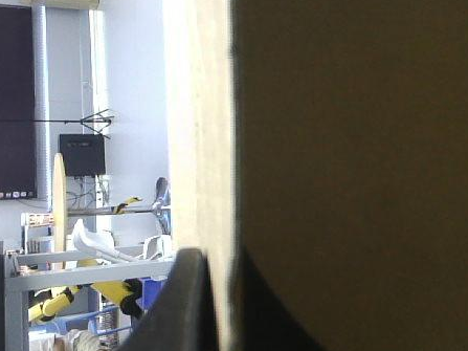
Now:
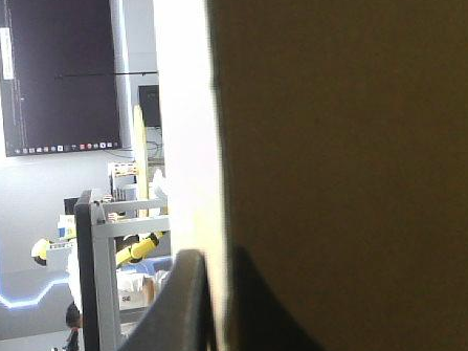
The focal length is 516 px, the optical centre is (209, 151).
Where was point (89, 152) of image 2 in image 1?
[0, 201]
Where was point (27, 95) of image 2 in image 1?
out of view
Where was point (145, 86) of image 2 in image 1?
[66, 135]
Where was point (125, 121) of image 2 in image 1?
[42, 169]
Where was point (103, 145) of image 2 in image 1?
[16, 194]
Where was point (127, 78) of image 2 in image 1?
[47, 125]
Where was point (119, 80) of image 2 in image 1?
[39, 127]
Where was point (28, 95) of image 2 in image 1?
out of view
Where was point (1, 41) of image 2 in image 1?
out of view
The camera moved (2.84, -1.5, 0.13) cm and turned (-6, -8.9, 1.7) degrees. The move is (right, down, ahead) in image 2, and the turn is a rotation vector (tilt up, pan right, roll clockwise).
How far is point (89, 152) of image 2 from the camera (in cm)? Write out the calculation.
Match in image 1: (0, 201)
Lens distortion: small
Without the rotation = (0, 201) rotated by (6, 8.9, -1.7) degrees = (90, 150)
Parallax in y = 150 - 152 = -2 px, too small to triangulate
Depth by eye ≈ 512.0 cm
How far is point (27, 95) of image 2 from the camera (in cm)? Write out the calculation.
Match in image 1: out of view, so can't triangulate
Depth by eye ≈ 491.3 cm
